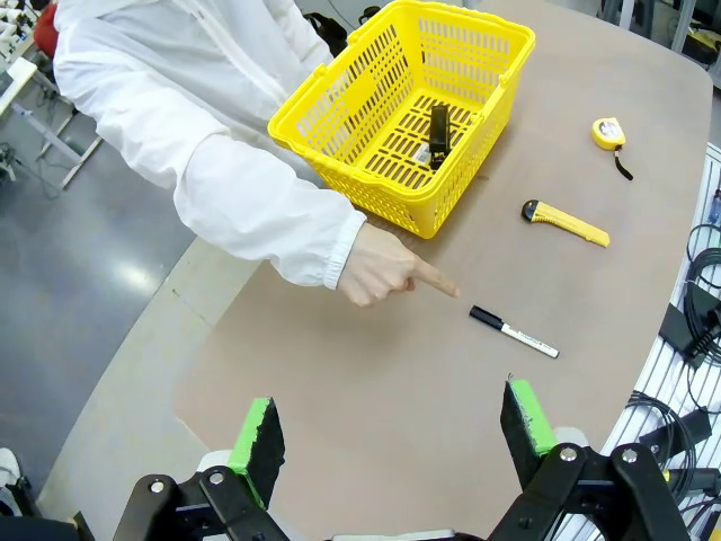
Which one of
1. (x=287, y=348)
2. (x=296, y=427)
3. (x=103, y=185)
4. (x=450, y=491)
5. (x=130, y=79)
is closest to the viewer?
(x=130, y=79)

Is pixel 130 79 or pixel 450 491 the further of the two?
pixel 450 491

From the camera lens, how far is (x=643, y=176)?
554mm

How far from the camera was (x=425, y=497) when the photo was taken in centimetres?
47.8

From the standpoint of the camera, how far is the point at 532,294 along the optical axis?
540mm

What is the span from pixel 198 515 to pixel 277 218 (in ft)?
1.159

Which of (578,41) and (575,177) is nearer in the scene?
(575,177)

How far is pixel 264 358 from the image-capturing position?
1.992ft

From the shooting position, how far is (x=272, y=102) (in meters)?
0.574

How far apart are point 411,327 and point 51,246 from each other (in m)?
2.851

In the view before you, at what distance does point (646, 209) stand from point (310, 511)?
688 mm

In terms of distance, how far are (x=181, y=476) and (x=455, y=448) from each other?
142.9 cm

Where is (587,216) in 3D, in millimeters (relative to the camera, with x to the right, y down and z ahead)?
(355, -89, 559)

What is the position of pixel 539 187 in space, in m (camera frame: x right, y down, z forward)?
(0.289, -0.138, 0.597)

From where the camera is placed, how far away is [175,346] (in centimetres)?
169.7

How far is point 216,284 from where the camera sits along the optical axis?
176.6cm

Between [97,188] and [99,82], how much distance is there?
2.472m

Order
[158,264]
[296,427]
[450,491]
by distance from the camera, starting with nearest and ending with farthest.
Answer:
[450,491] → [296,427] → [158,264]

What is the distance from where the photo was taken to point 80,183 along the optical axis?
245.6 centimetres

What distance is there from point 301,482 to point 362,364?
0.638ft

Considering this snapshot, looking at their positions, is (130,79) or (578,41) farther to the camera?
(578,41)

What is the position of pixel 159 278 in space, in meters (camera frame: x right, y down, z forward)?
(-0.998, 0.024, 1.885)

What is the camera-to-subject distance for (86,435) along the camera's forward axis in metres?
1.650
